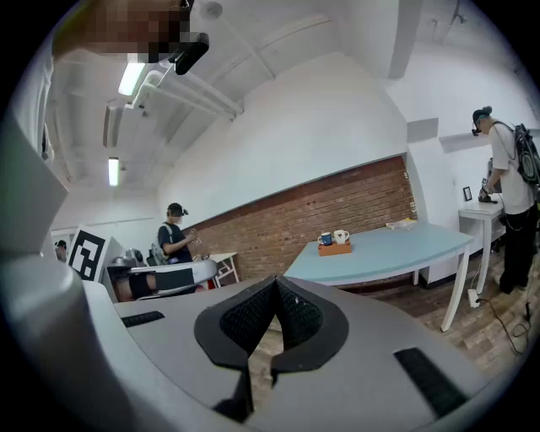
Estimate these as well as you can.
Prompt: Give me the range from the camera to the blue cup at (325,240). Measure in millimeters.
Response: The blue cup at (325,240) sits about 904 mm away.

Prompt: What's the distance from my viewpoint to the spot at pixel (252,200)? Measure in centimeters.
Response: The camera is 157.3 cm from the spot at pixel (252,200).

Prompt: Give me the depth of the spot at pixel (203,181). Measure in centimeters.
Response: It's 201.5 cm away.

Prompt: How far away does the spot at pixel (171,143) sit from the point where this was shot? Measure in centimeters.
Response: 194.3 cm.

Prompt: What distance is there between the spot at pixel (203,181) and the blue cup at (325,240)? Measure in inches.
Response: They're about 82.7 in apart.

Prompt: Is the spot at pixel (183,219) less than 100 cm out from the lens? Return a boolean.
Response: False

